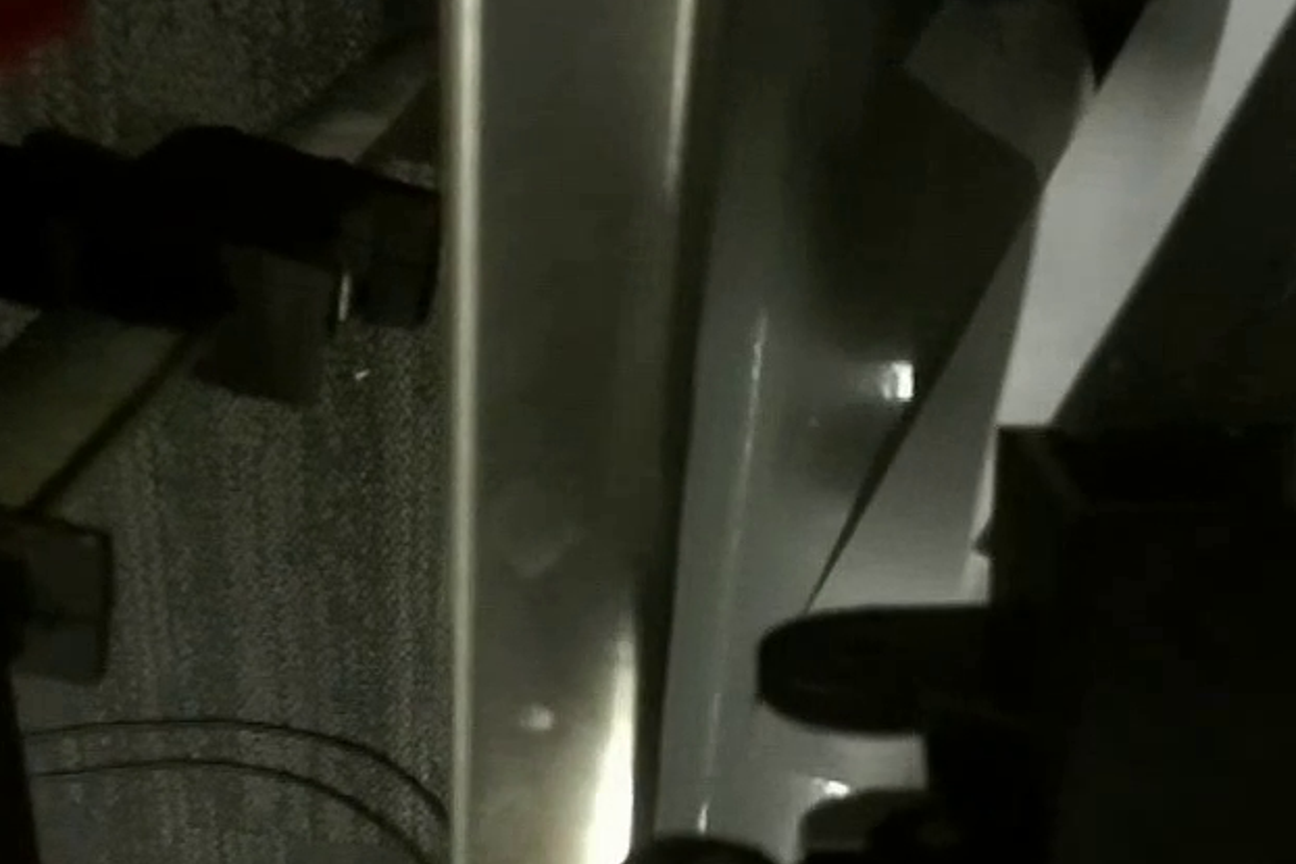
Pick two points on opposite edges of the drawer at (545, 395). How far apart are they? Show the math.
Actual size ≈ 1.7 cm
Opposite edges: (451, 395), (680, 395)
Size in pixels = 680 - 451 = 229 px
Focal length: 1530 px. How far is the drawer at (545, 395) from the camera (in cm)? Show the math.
Distance from the camera = focal length * actual size / size in pixels = 1530 * 1.7 / 229 = 11.4 cm
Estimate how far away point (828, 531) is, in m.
0.20
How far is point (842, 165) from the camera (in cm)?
17.6
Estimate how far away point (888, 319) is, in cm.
18.7
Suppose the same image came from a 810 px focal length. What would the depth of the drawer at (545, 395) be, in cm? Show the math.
Distance from the camera = focal length * actual size / size in pixels = 810 * 1.7 / 229 = 6.0 cm
